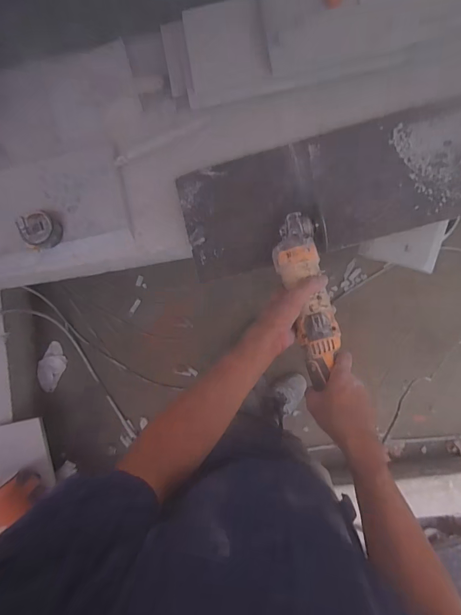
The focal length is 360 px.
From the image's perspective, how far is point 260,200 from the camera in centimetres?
67.9

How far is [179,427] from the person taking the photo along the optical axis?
0.425 meters

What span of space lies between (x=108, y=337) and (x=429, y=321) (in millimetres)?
1294

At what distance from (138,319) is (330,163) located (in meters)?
1.093

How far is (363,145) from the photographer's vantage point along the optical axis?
67.9 cm

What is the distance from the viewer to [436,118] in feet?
2.196

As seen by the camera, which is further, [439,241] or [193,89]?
[439,241]

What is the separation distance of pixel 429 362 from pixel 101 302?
4.375 feet

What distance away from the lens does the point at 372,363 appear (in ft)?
4.827

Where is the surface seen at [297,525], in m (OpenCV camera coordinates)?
(0.067, 0.216, 0.360)

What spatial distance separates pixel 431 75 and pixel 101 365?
4.711 ft

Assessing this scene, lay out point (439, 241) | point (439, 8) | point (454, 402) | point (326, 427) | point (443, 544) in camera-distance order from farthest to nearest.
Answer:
point (454, 402) → point (443, 544) → point (439, 241) → point (439, 8) → point (326, 427)

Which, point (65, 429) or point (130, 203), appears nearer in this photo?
point (130, 203)

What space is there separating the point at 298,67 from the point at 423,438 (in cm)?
134.0

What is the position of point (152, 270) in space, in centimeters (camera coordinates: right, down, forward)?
(-32.9, -15.7, 154.1)

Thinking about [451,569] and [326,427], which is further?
[451,569]

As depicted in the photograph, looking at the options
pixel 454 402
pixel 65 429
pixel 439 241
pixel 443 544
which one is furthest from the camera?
pixel 65 429

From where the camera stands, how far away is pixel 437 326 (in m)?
1.400

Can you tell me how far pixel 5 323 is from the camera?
1.383 m

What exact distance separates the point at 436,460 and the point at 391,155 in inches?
47.36

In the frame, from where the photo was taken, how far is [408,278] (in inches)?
55.36

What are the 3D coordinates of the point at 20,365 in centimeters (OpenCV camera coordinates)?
(-83.8, 23.0, 144.9)

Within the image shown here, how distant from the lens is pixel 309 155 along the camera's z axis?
0.687 metres
